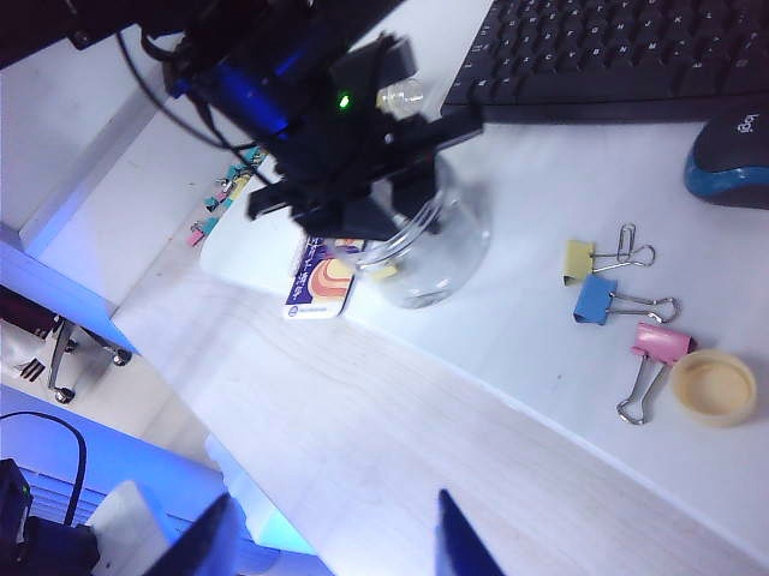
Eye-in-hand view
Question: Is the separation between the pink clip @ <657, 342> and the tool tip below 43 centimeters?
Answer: Yep

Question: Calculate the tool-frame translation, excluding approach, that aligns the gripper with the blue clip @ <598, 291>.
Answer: Right 11.8 centimeters, down 7.7 centimeters

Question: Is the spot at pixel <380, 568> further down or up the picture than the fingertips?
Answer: Down

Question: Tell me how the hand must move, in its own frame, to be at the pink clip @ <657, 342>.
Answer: Right 13.5 centimeters, down 8.0 centimeters, forward 15.3 centimeters

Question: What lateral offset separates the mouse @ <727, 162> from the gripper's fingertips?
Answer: Right 16.9 centimeters

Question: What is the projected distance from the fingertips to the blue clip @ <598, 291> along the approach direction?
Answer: 19.4 centimeters

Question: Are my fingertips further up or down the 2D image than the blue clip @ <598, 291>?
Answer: Down

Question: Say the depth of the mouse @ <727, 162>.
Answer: 26.8 centimeters

